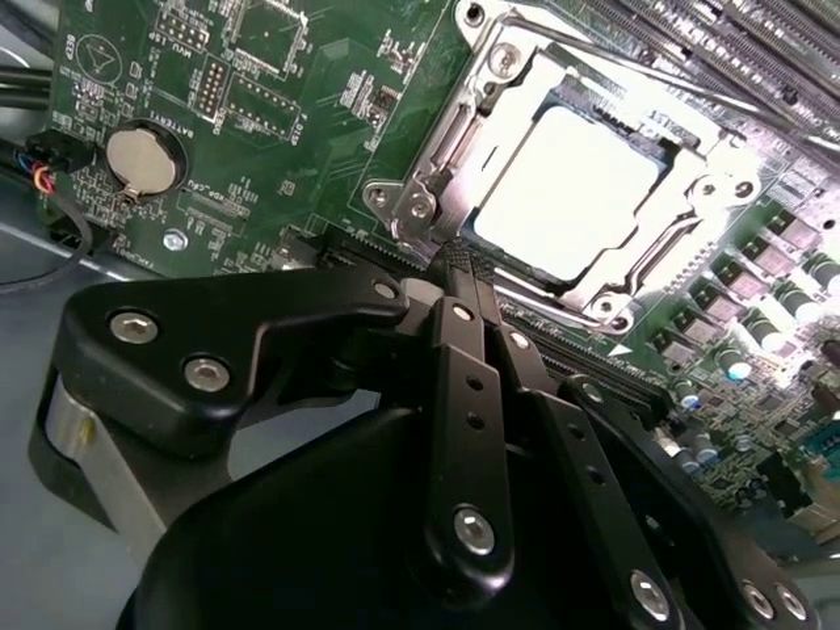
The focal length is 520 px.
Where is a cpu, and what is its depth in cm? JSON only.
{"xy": [588, 183], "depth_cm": 14.7}
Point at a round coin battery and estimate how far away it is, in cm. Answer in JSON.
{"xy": [143, 156], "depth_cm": 15.0}
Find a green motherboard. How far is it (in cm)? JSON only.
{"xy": [261, 106], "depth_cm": 14.7}
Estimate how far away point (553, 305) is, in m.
0.176
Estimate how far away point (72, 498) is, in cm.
7.9
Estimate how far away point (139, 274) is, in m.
0.177
